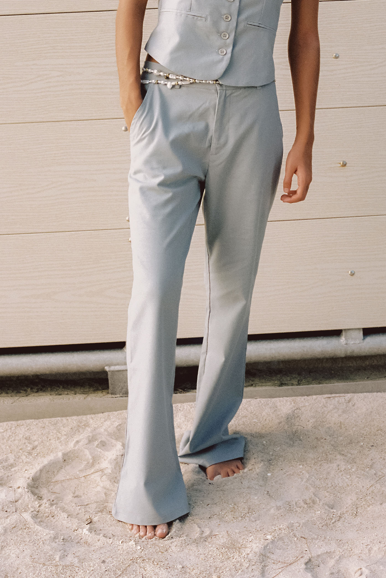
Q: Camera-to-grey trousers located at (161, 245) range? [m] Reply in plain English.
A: The distance between the lens and the grey trousers located at (161, 245) is 2.03 m.
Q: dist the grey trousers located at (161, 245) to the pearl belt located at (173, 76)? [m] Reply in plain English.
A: The segment joining the grey trousers located at (161, 245) and the pearl belt located at (173, 76) has a length of 0.40 m.
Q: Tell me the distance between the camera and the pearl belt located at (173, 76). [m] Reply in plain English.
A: As far as I can tell, the pearl belt located at (173, 76) is 1.99 m from the camera.
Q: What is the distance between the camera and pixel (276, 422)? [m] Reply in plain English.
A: The image puts pixel (276, 422) at a depth of 2.65 m.
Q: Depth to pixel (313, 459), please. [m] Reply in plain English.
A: Pixel (313, 459) is at a depth of 2.41 m.
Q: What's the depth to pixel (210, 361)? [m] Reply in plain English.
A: As far as I can tell, pixel (210, 361) is 2.31 m from the camera.
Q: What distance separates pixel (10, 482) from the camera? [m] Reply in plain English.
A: From where the picture was taken, pixel (10, 482) is about 2.31 m away.
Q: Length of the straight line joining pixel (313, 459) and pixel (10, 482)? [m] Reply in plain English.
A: Between pixel (313, 459) and pixel (10, 482), the distance is 0.85 m.
